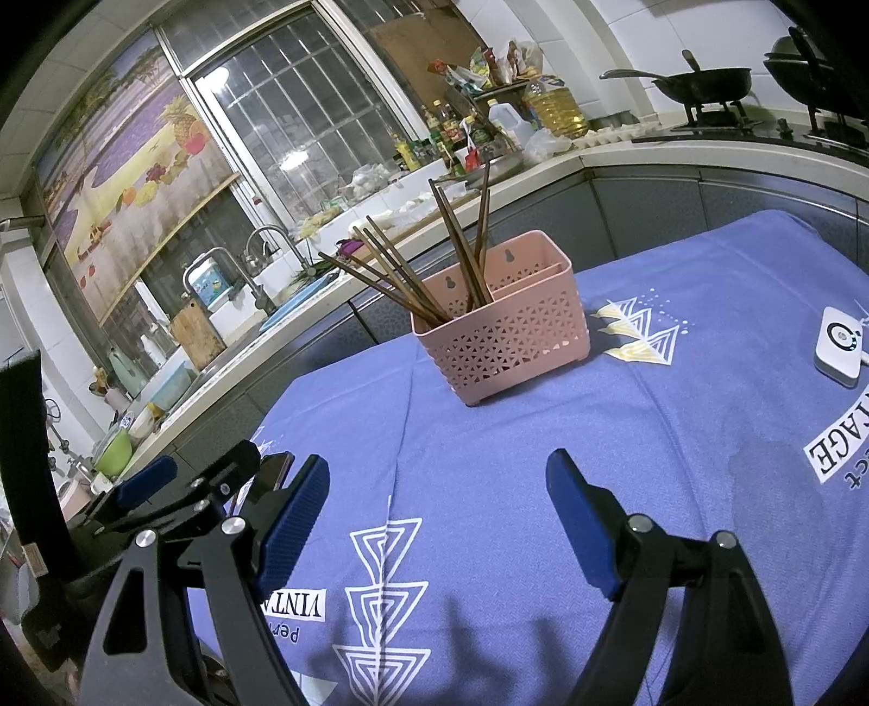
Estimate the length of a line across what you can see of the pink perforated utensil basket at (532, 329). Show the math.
Physical size ~ 15.3 cm
Edges: (426, 349), (576, 286)
Size in the image = sqrt((576 - 426)**2 + (349 - 286)**2) = 163 px
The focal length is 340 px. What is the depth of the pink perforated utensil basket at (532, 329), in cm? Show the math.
Distance = focal length * physical size / size in the image = 340 * 15.3 / 163 = 31.9 cm
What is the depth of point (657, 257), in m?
0.39
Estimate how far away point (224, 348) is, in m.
1.18
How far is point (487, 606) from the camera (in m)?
0.20
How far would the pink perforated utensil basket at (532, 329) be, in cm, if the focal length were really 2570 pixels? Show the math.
Distance = focal length * physical size / size in the image = 2570 * 15.3 / 163 = 241.2 cm
